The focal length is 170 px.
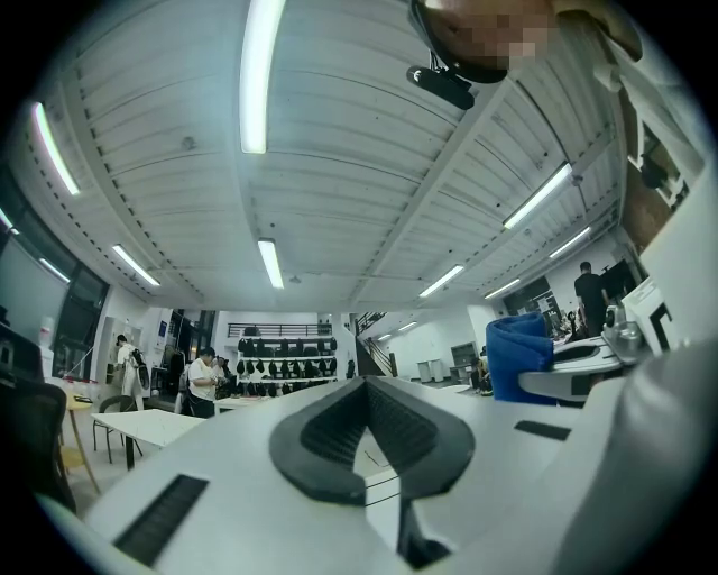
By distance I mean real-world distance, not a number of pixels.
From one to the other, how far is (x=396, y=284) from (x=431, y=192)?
7.803 feet

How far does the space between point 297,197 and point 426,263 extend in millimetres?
2500

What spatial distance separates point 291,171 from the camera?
4.513 feet

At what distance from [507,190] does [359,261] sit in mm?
2508

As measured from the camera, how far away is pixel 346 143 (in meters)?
1.207

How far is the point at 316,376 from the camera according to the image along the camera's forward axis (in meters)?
3.027

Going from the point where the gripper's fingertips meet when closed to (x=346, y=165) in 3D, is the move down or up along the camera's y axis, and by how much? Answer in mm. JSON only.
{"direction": "up", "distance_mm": 1266}

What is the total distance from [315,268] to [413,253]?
1742mm

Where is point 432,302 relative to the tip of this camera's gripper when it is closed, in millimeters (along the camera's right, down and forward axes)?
(2103, 288, 4714)

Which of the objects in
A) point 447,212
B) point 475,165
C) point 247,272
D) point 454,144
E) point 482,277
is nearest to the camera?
point 454,144

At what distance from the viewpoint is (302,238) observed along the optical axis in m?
2.243

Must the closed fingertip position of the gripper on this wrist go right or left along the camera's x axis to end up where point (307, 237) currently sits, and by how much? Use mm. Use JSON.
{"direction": "left", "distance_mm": 758}

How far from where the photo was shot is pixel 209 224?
165.3cm

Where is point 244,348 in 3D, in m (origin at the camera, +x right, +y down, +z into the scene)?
(-2.229, 1.090, 2.741)

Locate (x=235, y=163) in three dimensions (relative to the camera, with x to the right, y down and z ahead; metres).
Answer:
(-1.059, -1.072, 1.015)

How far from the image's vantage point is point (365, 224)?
2157mm

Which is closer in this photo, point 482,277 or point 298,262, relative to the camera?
point 298,262

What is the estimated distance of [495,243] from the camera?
8.414ft

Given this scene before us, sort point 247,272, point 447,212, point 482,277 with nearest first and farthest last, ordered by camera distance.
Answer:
point 447,212, point 247,272, point 482,277

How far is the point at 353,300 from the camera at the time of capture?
4.023 m

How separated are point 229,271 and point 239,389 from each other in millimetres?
2133

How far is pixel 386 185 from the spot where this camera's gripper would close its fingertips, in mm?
1985

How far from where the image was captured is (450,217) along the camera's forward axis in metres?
2.122

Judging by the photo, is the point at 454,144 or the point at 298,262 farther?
the point at 298,262

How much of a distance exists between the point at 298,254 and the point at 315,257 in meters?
0.275

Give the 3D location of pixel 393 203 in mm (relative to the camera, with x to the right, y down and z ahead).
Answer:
(381, -1058, 1895)
